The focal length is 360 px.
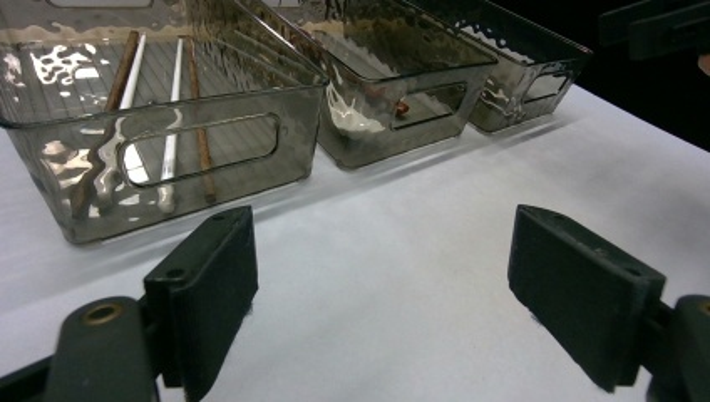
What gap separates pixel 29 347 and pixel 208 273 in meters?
0.148

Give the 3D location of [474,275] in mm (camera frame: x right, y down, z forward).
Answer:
(77, 48, 233)

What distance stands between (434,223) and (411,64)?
216 mm

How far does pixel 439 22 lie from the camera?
1.175 ft

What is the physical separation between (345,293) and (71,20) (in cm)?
35.5

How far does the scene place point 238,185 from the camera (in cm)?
22.8

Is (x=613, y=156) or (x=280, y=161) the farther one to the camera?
(x=613, y=156)

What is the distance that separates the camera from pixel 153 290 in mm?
62

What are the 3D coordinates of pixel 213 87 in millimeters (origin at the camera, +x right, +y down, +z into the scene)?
(-128, -103, 327)

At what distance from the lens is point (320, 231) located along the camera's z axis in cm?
23.4

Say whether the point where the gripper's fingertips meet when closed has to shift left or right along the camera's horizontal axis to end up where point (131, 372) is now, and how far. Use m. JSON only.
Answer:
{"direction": "left", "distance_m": 0.039}

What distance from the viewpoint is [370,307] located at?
0.201m

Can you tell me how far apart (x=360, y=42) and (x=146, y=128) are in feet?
1.147

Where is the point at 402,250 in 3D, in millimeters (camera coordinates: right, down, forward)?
(31, 32, 236)

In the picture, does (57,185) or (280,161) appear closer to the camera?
(57,185)

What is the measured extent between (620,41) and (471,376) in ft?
0.959

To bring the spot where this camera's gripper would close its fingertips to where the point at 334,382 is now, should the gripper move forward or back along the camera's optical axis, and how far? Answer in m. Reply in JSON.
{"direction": "forward", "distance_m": 0.054}

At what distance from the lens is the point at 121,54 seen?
339mm

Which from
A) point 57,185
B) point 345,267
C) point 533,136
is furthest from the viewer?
point 533,136

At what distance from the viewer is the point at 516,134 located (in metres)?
0.389

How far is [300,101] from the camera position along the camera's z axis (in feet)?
0.698

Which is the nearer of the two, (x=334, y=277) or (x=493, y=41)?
(x=334, y=277)

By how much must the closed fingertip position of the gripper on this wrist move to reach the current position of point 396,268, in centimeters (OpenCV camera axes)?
(1.6, 3.4, 11.1)

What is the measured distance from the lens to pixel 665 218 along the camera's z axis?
13.04 inches

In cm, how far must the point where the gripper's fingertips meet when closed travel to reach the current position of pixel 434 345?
10.9

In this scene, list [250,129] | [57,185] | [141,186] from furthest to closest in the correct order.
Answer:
[250,129]
[141,186]
[57,185]

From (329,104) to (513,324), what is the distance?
18.9 centimetres
